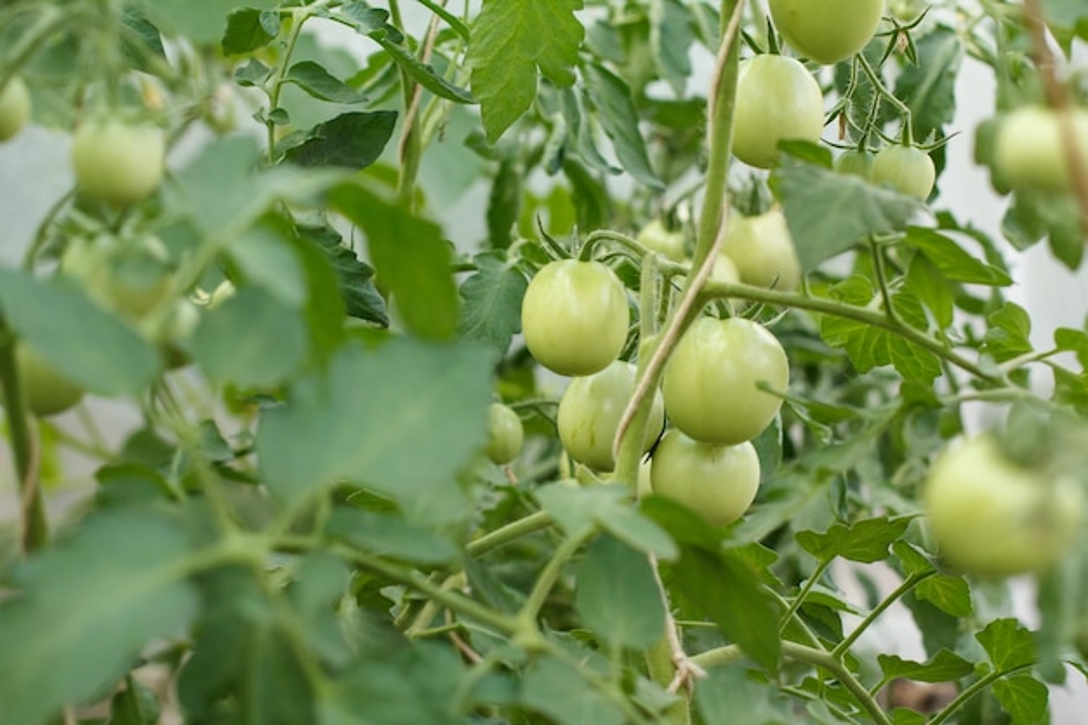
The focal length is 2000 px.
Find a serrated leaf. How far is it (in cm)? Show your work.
Position in the image: (381, 423)
Edge pixels: (258, 452), (489, 399)
Span in pixels = sqrt((489 - 258)^2 + (452 - 399)^2) = 237 px
Physical span ≈ 8.7 cm
Distance = focal length * physical span / span in pixels = 2000 * 8.7 / 237 = 73.4 cm
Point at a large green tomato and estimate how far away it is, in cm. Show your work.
Position in the image: (1000, 512)
Edge pixels: (925, 482), (1076, 539)
Span in pixels = sqrt((1076 - 925)^2 + (539 - 482)^2) = 161 px
Physical span ≈ 5.8 cm
Distance = focal length * physical span / span in pixels = 2000 * 5.8 / 161 = 72.0 cm
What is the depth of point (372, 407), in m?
0.732
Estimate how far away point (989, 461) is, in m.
0.719
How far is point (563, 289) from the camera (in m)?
1.058
